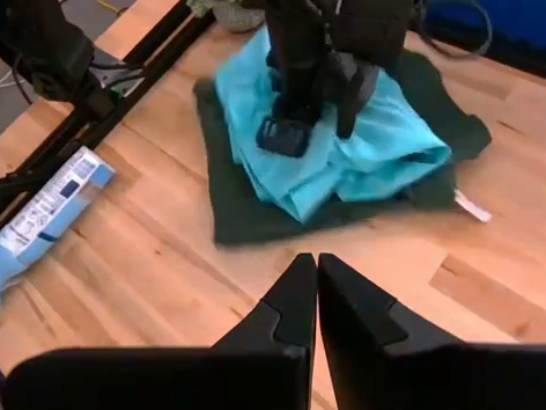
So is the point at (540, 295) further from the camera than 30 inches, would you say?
No
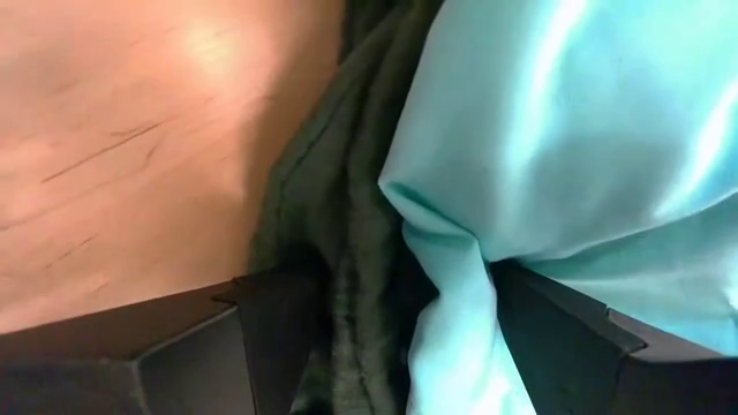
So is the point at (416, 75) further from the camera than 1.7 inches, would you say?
Yes
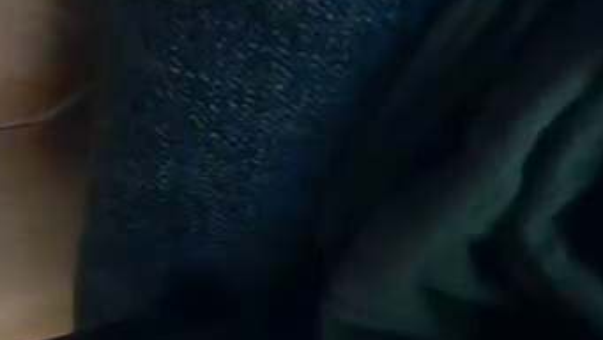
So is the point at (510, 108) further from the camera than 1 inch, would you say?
Yes
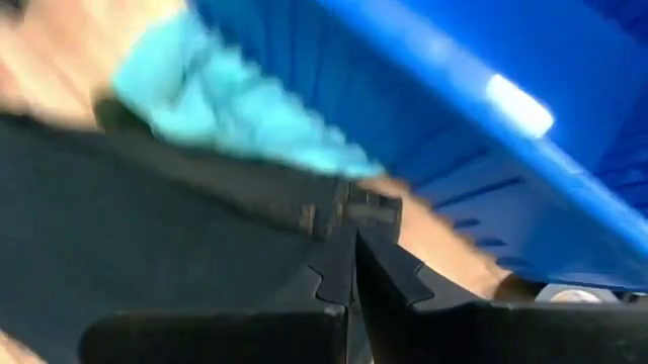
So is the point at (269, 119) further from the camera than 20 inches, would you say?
No
